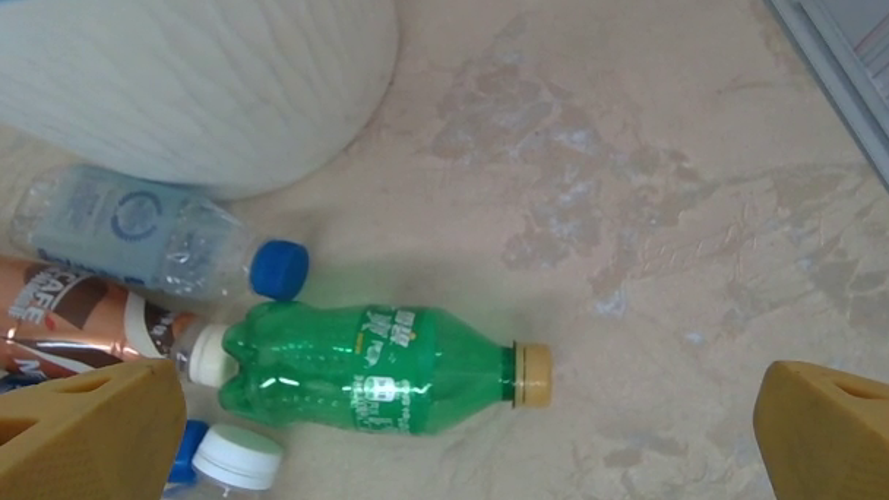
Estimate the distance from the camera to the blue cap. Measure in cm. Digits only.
30.5
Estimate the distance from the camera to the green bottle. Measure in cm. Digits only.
26.2
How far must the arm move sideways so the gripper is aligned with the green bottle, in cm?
4.0 left
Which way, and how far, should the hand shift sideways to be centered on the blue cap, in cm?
10.1 left
